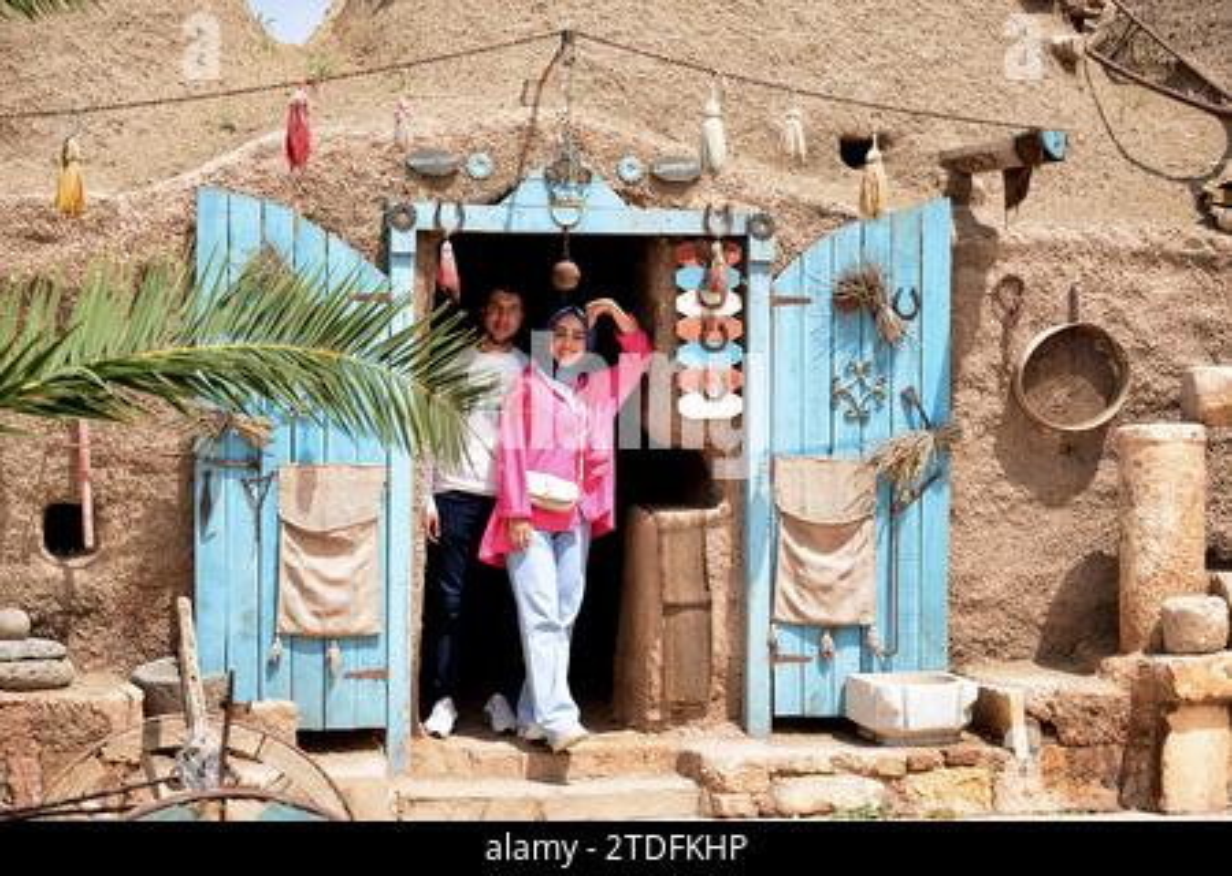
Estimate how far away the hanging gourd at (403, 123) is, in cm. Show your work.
Endpoints: (402, 97), (402, 149)
Actual size ≈ 22.5 cm
Size in pixels = 149 - 97 = 52 px
Focal length ≈ 2140 px
Distance = focal length · actual size / size in pixels = 2140 · 22.5 / 52 = 926.0 cm
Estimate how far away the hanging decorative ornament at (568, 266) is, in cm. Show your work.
Endpoints: (570, 231), (557, 292)
Actual size ≈ 27.2 cm
Size in pixels = √((570 - 557)² + (292 - 231)²) = 62 px
Distance = focal length · actual size / size in pixels = 2140 · 27.2 / 62 = 938.8 cm
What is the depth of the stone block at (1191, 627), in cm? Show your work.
Endpoints: (1159, 630), (1231, 630)
Actual size ≈ 32.0 cm
Size in pixels = 1231 - 1159 = 72 px
Distance = focal length · actual size / size in pixels = 2140 · 32.0 / 72 = 951.1 cm
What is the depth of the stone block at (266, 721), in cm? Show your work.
Endpoints: (233, 720), (297, 720)
Actual size ≈ 26.7 cm
Size in pixels = 297 - 233 = 64 px
Distance = focal length · actual size / size in pixels = 2140 · 26.7 / 64 = 892.8 cm
